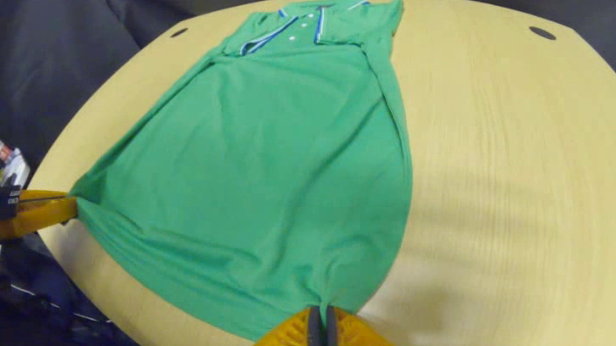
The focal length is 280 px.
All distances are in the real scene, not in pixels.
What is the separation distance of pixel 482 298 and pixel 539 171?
0.13 meters

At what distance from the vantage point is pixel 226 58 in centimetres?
36.2

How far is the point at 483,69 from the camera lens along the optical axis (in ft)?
0.82

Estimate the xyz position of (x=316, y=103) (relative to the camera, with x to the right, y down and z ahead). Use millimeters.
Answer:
(8, -78, 258)

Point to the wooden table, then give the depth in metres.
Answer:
(541,178), 0.158 metres

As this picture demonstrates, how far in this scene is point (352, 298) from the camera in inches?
5.71

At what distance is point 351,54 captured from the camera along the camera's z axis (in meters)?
0.30

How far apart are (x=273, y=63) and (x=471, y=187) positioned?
284mm

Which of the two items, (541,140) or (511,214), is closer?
(511,214)

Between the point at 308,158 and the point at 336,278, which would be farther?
the point at 308,158

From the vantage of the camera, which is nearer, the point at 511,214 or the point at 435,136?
the point at 511,214

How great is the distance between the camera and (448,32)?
31.2 cm

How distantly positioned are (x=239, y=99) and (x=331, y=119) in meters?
0.12

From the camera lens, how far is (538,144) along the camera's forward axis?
17.6 centimetres

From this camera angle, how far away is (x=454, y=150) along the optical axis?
194mm

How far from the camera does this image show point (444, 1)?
402 millimetres

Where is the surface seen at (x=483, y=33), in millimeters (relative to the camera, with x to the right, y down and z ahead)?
(263, -254, 302)

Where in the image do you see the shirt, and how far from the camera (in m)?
(277, 162), 0.221 m

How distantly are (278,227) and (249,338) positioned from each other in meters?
0.09
